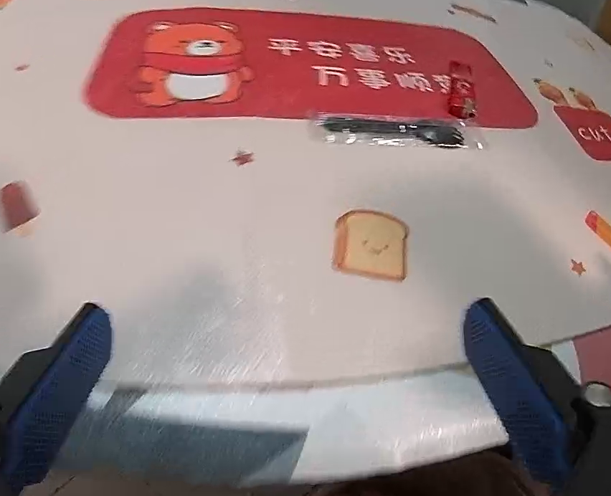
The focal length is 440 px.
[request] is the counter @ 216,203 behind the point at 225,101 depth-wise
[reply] No.
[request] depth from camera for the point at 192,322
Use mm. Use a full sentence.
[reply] The point at 192,322 has a depth from the camera of 195 millimetres.
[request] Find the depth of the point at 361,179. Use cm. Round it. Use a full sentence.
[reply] Seen from the camera, the point at 361,179 lies at a depth of 26 centimetres.
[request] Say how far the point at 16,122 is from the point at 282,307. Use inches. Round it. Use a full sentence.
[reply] Measured point to point, the point at 16,122 and the point at 282,307 are 9 inches apart.
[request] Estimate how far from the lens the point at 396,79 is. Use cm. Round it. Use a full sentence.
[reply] The point at 396,79 is at a depth of 34 centimetres.
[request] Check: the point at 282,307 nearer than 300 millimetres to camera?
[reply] Yes.
